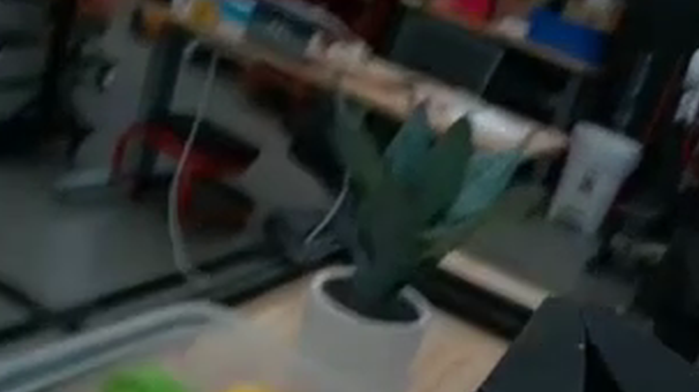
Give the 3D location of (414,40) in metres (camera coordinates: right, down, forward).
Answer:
(0.304, -0.710, 3.440)

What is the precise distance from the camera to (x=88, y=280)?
2.678 metres

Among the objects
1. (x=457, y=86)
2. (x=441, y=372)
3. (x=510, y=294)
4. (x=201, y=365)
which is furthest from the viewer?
(x=457, y=86)

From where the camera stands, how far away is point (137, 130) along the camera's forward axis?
3.329m

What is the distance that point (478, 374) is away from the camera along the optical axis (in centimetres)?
68.4

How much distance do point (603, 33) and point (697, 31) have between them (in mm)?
584

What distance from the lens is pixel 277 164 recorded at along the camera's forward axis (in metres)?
3.886

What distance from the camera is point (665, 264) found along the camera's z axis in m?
0.544

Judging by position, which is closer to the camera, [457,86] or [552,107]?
[457,86]

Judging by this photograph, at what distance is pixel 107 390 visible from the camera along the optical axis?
0.456 metres

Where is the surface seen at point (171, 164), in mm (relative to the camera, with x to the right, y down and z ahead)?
(-725, -130, 3394)

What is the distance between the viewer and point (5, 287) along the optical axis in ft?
8.184

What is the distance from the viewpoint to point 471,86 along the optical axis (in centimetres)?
330.4

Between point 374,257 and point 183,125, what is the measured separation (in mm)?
2853

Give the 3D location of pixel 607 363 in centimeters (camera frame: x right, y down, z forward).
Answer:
(2.9, 1.9, 7.9)

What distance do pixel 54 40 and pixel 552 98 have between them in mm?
2613

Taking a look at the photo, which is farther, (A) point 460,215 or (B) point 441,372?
(B) point 441,372

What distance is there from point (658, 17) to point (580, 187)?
1.359m

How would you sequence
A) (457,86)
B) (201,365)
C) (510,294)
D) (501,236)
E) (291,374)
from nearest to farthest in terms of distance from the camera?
(291,374), (201,365), (510,294), (457,86), (501,236)

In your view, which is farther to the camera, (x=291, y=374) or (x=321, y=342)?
(x=321, y=342)

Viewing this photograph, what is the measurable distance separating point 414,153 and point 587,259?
133.83 inches

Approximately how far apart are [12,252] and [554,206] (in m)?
2.551

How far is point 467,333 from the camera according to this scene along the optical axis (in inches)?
29.83
